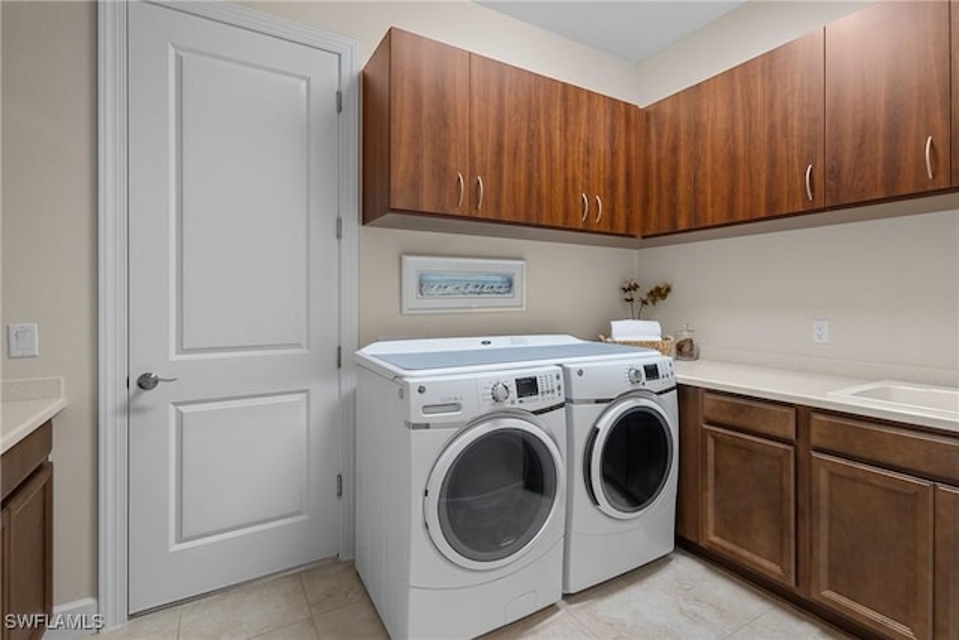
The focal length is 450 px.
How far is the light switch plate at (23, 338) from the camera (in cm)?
152.8
